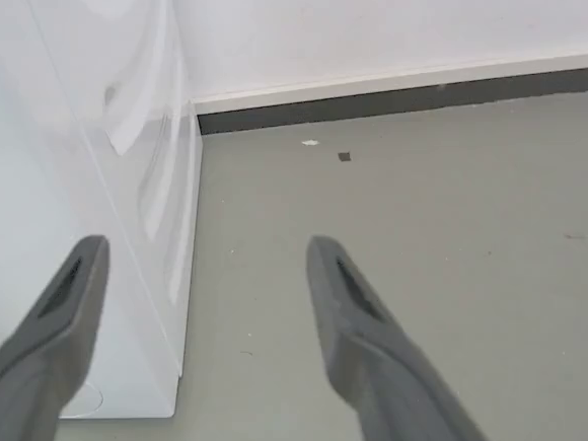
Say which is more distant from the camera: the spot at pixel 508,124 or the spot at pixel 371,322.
The spot at pixel 508,124.
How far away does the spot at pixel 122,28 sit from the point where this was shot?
0.402 m.
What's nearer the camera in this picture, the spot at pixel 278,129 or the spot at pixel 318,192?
The spot at pixel 318,192.
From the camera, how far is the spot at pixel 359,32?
0.745 m.
